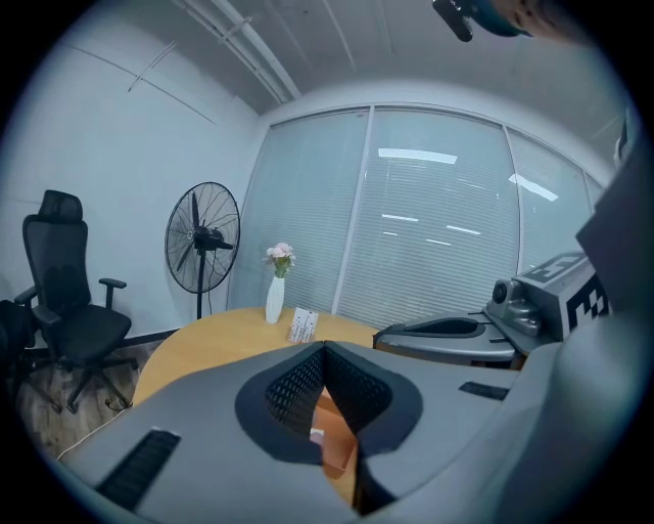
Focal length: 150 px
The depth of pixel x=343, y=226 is 101.2 centimetres.
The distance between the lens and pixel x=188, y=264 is 93.4 centimetres.
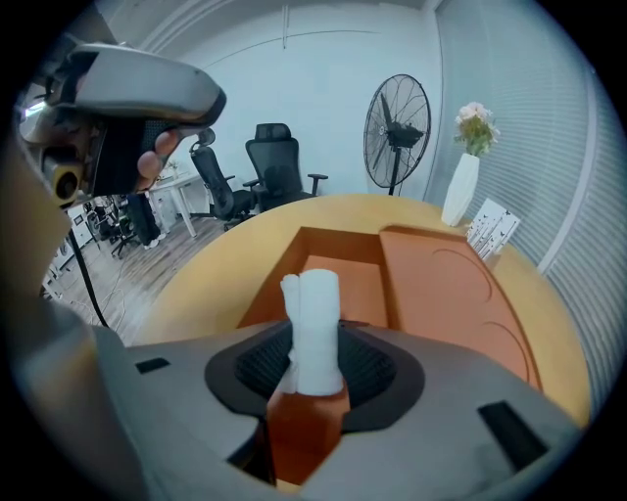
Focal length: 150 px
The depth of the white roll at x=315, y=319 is 9.9 centimetres.
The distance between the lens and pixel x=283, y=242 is 29.9 centimetres.
